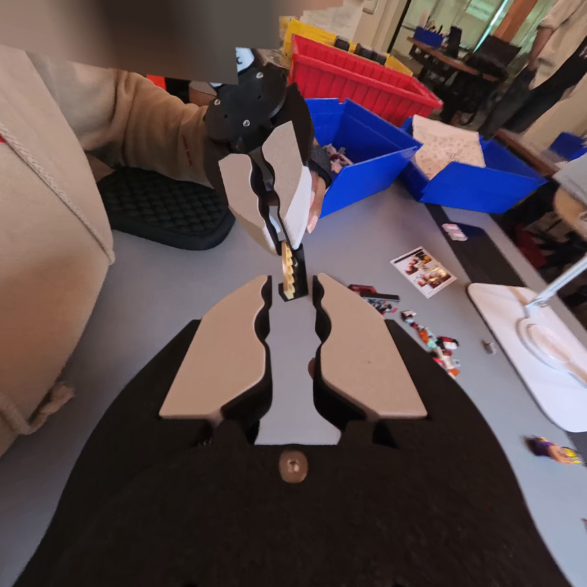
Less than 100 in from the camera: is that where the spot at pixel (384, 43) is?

nope

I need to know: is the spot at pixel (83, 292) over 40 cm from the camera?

nope

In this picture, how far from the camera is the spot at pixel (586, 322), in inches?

About 68 in from the camera.

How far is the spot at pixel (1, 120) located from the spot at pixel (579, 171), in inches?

About 23 in apart.

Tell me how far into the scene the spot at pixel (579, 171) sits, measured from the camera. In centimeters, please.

Maybe 31 cm.

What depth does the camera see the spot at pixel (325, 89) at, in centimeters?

64 cm from the camera.

